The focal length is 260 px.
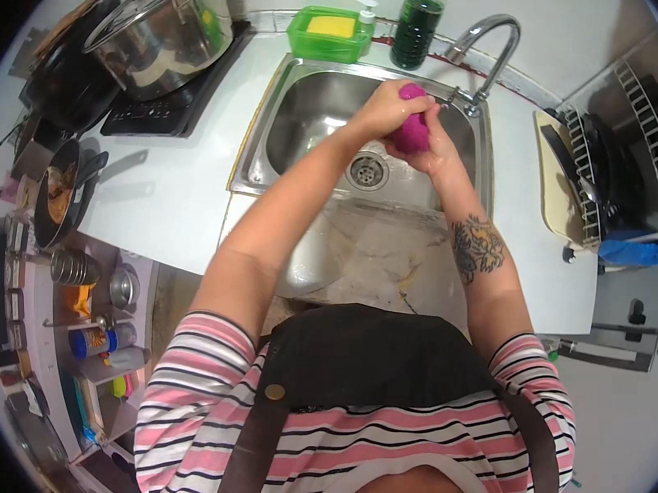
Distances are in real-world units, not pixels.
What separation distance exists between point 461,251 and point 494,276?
59 millimetres

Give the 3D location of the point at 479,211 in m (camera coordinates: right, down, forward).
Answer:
(0.205, -0.049, 0.301)

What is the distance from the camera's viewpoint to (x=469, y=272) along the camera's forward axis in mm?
298

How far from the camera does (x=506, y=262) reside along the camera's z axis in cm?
26.9

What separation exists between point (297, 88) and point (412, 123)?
278 millimetres

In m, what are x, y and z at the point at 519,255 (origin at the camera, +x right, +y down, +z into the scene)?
(0.373, 0.017, 0.397)

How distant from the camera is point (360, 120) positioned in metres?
0.27

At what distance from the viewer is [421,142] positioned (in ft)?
1.02

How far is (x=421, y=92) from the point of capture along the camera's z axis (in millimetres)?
263

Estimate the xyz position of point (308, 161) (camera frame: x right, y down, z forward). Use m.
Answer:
(-0.023, -0.093, 0.265)

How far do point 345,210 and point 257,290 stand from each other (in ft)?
0.68

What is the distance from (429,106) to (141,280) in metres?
1.56

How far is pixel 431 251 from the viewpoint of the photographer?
1.268 ft

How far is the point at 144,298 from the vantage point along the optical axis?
113.9cm

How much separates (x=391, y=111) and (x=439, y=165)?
11.7 cm

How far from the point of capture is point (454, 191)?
1.042ft

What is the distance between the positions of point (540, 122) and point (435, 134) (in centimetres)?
40.6

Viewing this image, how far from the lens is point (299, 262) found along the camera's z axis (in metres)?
0.38
